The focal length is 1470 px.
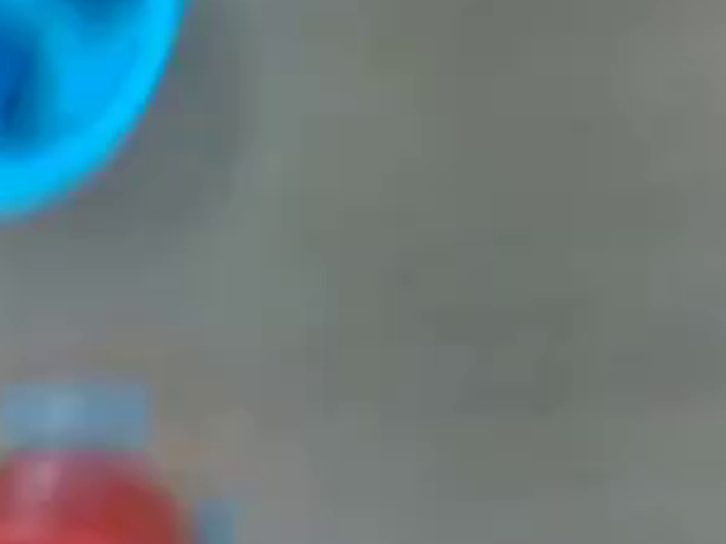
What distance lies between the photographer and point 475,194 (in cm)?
42.1

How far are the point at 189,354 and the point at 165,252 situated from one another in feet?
0.105

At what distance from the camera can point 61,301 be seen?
0.422 meters

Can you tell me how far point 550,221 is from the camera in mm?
425

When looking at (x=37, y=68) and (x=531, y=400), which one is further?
(x=531, y=400)

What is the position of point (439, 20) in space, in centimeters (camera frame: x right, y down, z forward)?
(2.0, -6.8, 40.4)

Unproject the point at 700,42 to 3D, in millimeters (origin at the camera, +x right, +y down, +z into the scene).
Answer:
(90, -62, 412)

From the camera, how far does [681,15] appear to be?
40.9 centimetres

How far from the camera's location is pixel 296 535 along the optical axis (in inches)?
17.74

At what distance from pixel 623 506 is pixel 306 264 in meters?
0.123

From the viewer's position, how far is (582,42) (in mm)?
409

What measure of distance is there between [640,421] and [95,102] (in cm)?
18.8

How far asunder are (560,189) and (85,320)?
0.140 m

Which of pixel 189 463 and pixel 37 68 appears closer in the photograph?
pixel 37 68

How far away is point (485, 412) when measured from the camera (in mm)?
442

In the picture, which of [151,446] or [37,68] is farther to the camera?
[151,446]

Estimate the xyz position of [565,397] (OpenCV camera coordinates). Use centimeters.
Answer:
(5.9, 3.7, 44.2)

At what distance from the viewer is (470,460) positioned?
447 millimetres

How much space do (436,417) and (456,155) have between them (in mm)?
79

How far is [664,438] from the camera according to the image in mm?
449

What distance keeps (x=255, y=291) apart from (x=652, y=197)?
11.4 cm
